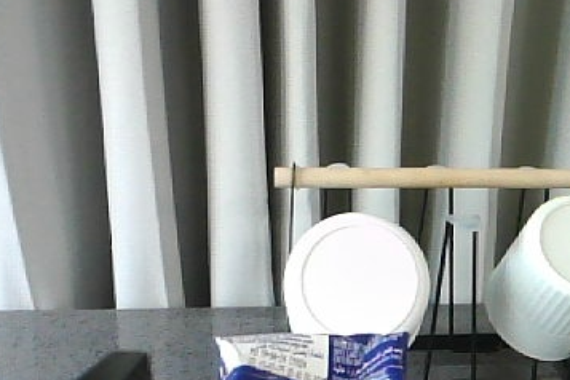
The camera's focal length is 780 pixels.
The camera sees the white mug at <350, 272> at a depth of 456 mm.
